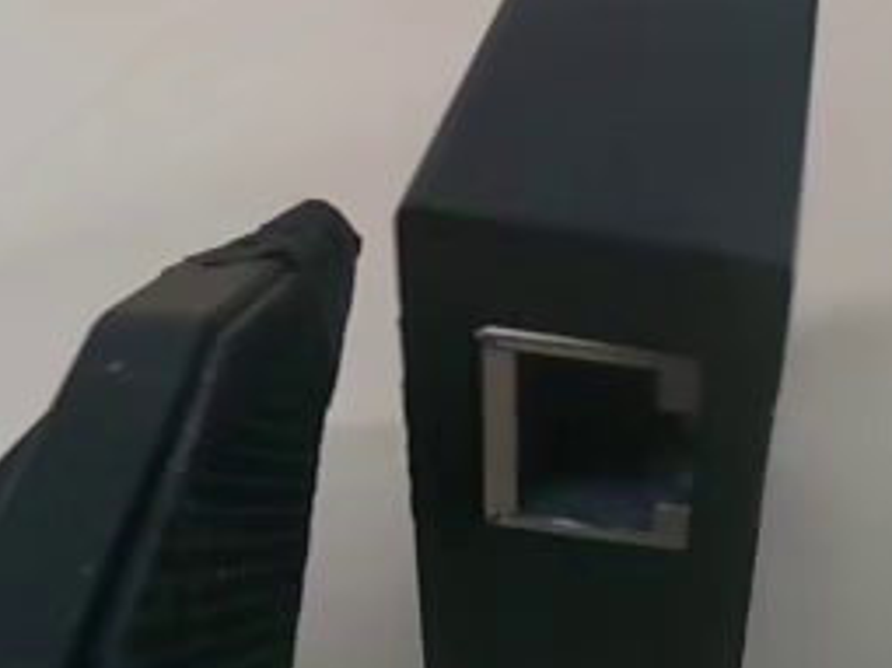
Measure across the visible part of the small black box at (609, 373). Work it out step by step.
True size ≈ 2.0 cm
Edge pixels: (407, 347), (775, 395)
Apparent size = √((775 - 407)² + (395 - 347)²) = 371 px
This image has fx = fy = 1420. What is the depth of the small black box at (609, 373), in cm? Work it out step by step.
Depth = focal length · true size / apparent size = 1420 · 2.0 / 371 = 7.7 cm
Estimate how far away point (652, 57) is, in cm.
9.2
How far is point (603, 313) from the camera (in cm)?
7.6
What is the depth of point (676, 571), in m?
0.083
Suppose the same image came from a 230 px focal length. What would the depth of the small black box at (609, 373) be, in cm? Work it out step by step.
Depth = focal length · true size / apparent size = 230 · 2.0 / 371 = 1.2 cm
